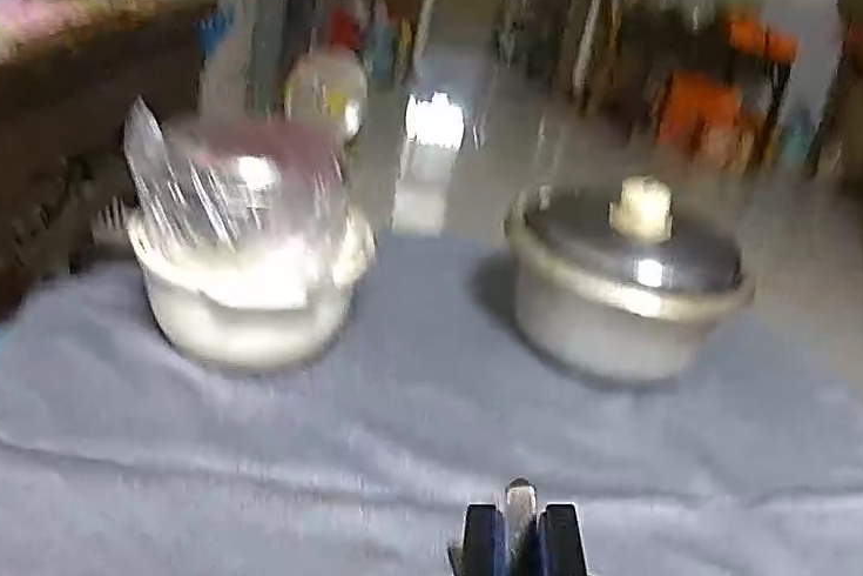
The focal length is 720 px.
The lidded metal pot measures 20 centimetres across.
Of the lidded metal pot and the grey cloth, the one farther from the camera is the lidded metal pot.
